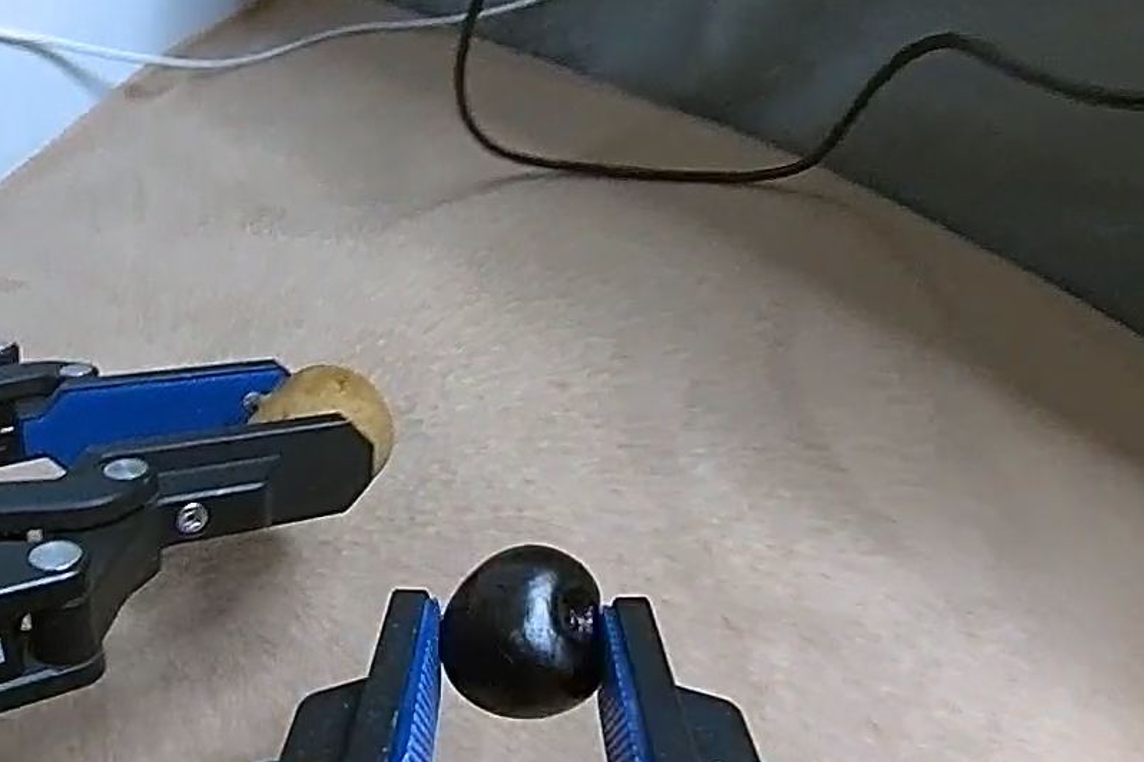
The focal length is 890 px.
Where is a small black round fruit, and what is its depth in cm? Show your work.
Location: (520, 642)
Opposite edges: (521, 546), (521, 718)
Size in pixels = 718 - 546 = 172 px
Physical size ≈ 2.3 cm
Distance from the camera = focal length × physical size / size in pixels = 890 × 2.3 / 172 = 11.9 cm
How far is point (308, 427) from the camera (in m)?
0.152
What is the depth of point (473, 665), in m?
0.113
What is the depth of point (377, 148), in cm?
30.6
